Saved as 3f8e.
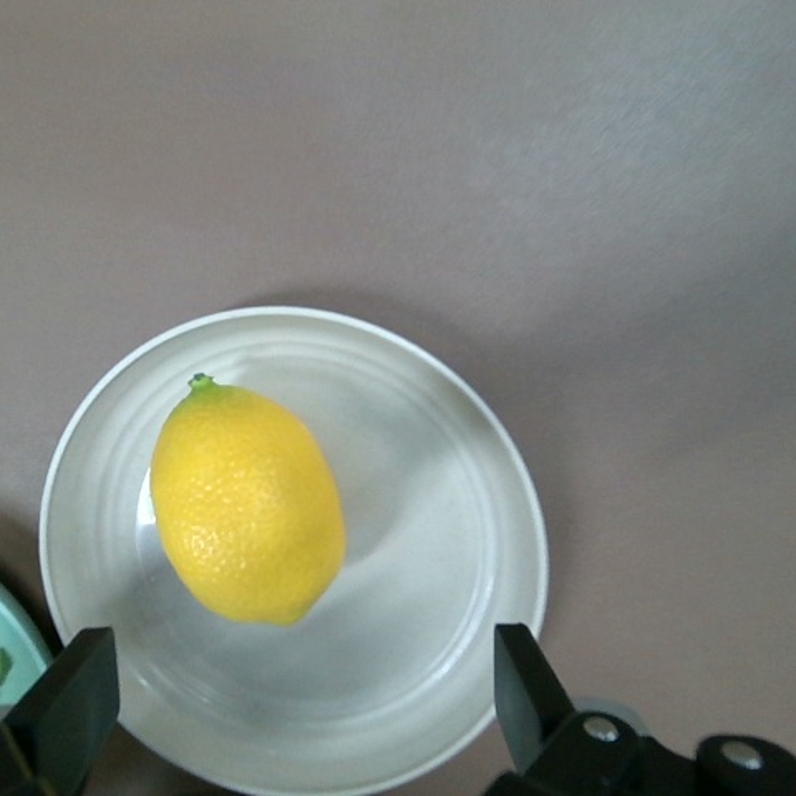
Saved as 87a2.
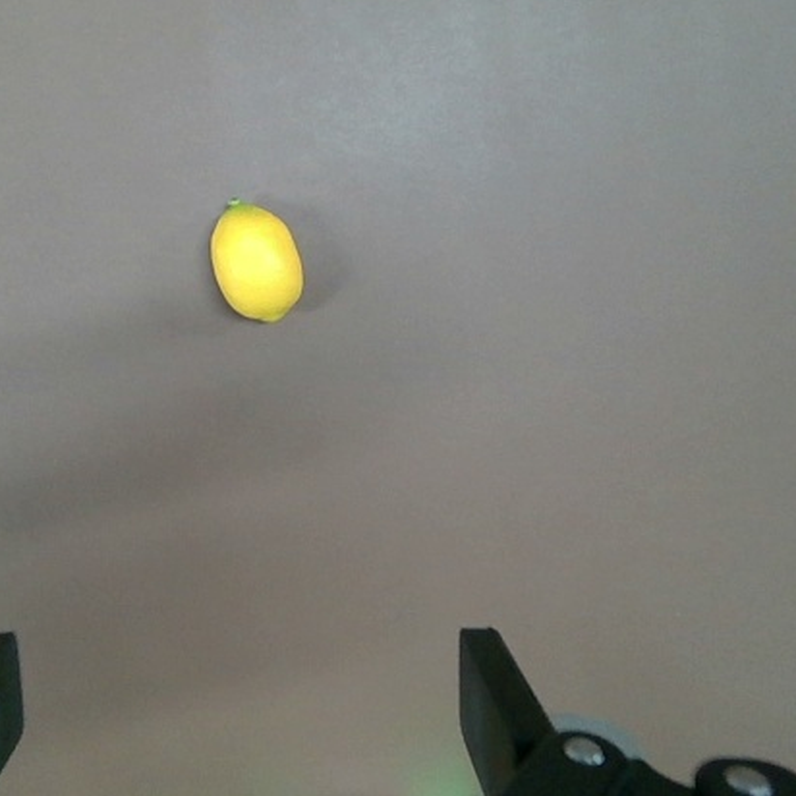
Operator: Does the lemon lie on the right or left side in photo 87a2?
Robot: left
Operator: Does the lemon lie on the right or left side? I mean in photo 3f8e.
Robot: left
